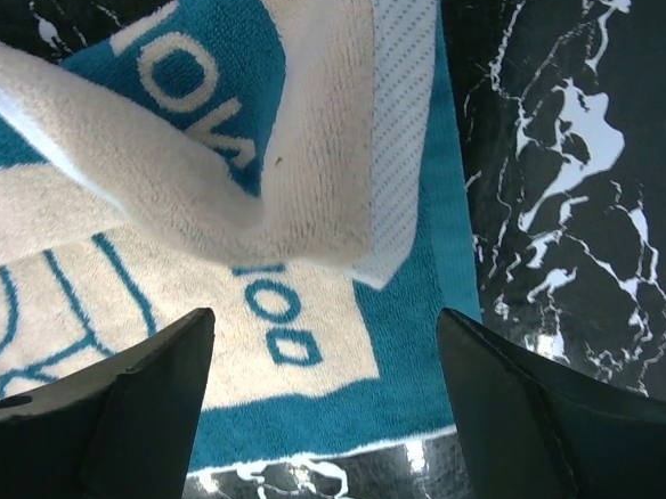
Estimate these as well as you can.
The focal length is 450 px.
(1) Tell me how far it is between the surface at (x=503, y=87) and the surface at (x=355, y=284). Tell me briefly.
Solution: Roughly 9.6 centimetres.
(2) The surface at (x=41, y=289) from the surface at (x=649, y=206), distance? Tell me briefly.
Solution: Just about 26.2 centimetres.
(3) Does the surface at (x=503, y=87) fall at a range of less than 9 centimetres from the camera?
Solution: No
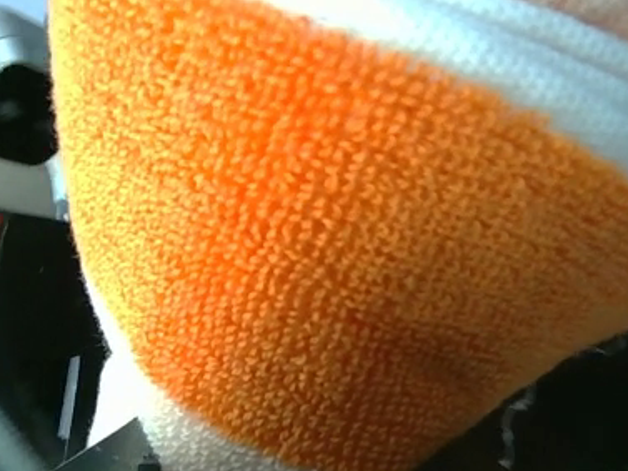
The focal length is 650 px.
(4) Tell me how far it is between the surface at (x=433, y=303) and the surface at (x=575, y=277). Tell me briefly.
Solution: Roughly 1.6 centimetres.
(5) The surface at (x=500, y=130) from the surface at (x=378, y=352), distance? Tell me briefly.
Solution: Just about 2.7 centimetres.
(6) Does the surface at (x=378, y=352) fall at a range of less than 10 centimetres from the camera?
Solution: Yes
